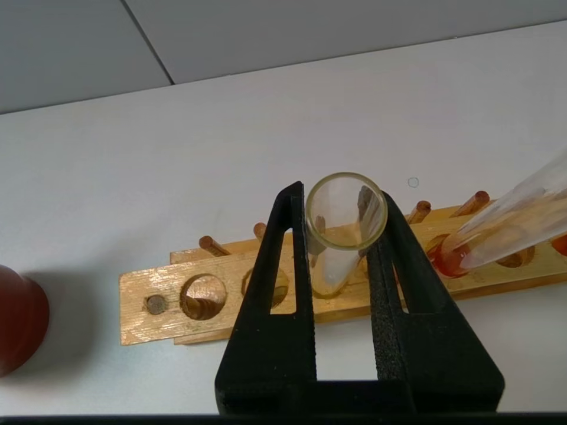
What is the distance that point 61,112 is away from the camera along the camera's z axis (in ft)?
1.156

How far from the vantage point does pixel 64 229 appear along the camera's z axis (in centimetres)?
31.2

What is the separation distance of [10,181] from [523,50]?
0.455 metres

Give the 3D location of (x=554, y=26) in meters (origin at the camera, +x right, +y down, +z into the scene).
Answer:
(0.240, -0.164, 0.321)

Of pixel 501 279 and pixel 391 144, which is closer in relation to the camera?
pixel 501 279

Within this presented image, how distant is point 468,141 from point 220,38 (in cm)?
21.3

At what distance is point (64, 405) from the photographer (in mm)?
263

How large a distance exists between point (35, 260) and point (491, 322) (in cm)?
34.0

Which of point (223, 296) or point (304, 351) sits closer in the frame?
point (304, 351)

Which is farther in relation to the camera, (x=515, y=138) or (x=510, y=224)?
(x=515, y=138)

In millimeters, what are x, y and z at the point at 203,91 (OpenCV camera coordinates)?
(-71, -107, 341)

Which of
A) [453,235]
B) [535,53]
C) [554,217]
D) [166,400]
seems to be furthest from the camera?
[535,53]

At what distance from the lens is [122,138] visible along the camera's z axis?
0.335 m

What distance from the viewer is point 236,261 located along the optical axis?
19.2cm

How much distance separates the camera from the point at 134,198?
314 millimetres

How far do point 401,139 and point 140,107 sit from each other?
0.229 m

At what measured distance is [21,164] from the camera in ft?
1.109

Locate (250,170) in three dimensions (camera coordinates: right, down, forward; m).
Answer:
(-0.026, -0.034, 0.309)

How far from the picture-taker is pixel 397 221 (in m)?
0.108

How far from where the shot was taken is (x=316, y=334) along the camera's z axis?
0.854 ft

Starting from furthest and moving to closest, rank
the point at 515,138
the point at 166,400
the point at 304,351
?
the point at 515,138, the point at 166,400, the point at 304,351

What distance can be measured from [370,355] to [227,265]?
125mm

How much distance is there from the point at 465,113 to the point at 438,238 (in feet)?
0.549
